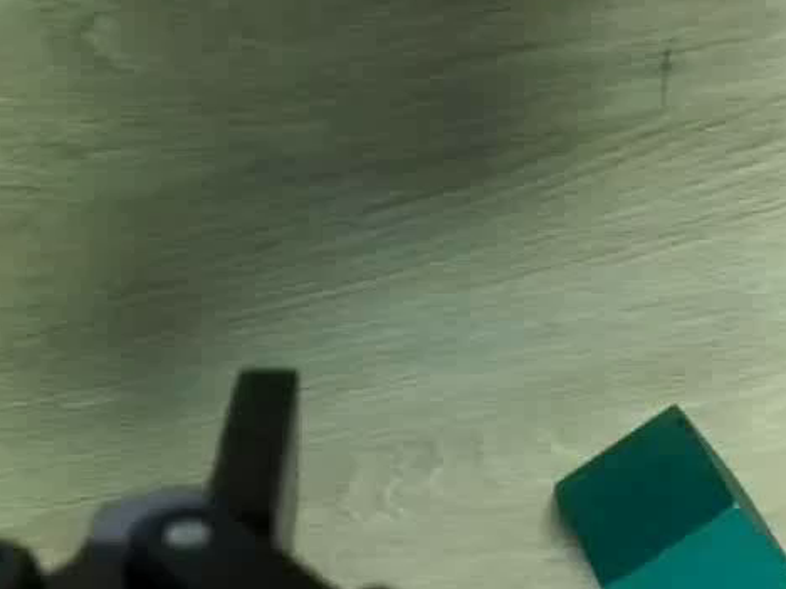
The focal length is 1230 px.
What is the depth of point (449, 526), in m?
0.42
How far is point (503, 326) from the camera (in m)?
0.38
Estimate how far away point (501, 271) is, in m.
0.37
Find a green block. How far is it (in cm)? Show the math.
Location: (687, 561)
Edge pixels: (602, 583), (743, 489)
Size in pixels = √((743 - 602)² + (583 - 489)²) = 169 px
True size ≈ 5.3 cm
Depth = focal length × true size / size in pixels = 1230 × 5.3 / 169 = 38.6 cm
